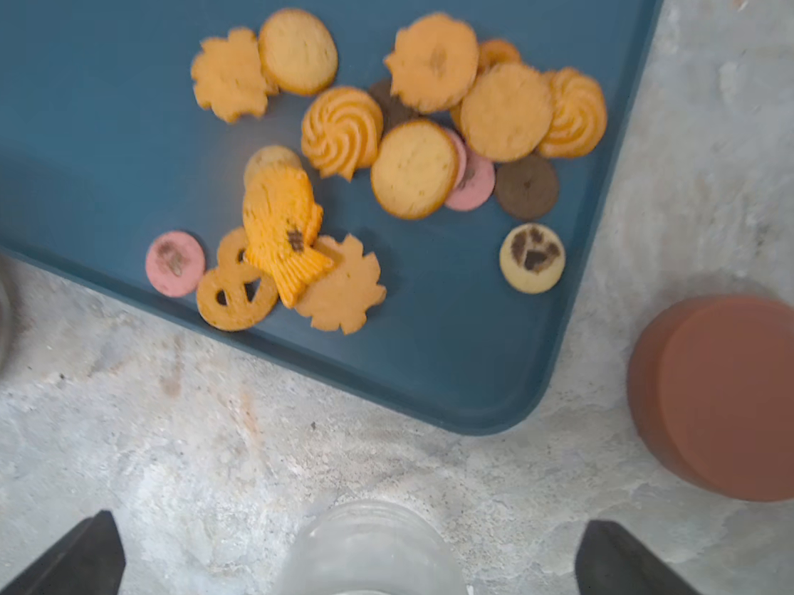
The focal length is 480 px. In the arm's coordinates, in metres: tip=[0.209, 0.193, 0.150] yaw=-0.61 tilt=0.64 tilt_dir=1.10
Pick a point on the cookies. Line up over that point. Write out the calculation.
Cookies: pixel (424, 132)
Where the gripper would land: (377, 431)
Error right in the image ≈ 0.022 m
Error up in the image ≈ 0.128 m
Image right, in the arm's axes = (cos(yaw), sin(yaw)) = (cos(-0.61), sin(-0.61)) = (0.820, -0.573)
Image up, in the arm's axes = (-sin(yaw), cos(yaw)) = (0.573, 0.820)
Move = error right · image right + error up · image up = 0.022 · (0.820, -0.573) + 0.128 · (0.573, 0.820) = (0.091, 0.092) m
Target = tip + move = (0.209, 0.193) + (0.091, 0.092) = (0.300, 0.285) m
Distance to move = √(0.091² + 0.092²) = 0.129 m
Lined up already (within 0.02 m)? 0.129 ≥ 0.02, so no
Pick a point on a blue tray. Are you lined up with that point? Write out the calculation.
Blue tray: pixel (40, 36)
Where the gripper would land: (377, 431)
Error right in the image ≈ -0.187 m
Error up in the image ≈ 0.195 m
Image right, in the arm's axes = (cos(yaw), sin(yaw)) = (cos(-0.61), sin(-0.61)) = (0.820, -0.573)
Image up, in the arm's axes = (-sin(yaw), cos(yaw)) = (0.573, 0.820)
Move = error right · image right + error up · image up = -0.187 · (0.820, -0.573) + 0.195 · (0.573, 0.820) = (-0.042, 0.267) m
Target = tip + move = (0.209, 0.193) + (-0.042, 0.267) = (0.167, 0.460) m
Distance to move = √((-0.042)² + 0.267²) = 0.270 m
Lined up (within 0.02 m)? 0.270 ≥ 0.02, so no
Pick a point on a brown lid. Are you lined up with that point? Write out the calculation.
Brown lid: pixel (743, 400)
Where the gripper would land: (377, 431)
Error right in the image ≈ 0.156 m
Error up in the image ≈ 0.018 m
Image right, in the arm's axes = (cos(yaw), sin(yaw)) = (cos(-0.61), sin(-0.61)) = (0.820, -0.573)
Image up, in the arm's axes = (-sin(yaw), cos(yaw)) = (0.573, 0.820)
Move = error right · image right + error up · image up = 0.156 · (0.820, -0.573) + 0.018 · (0.573, 0.820) = (0.138, -0.075) m
Target = tip + move = (0.209, 0.193) + (0.138, -0.075) = (0.347, 0.118) m
Distance to move = √(0.138² + (-0.075)²) = 0.157 m
Lined up (within 0.02 m)? 0.157 ≥ 0.02, so no
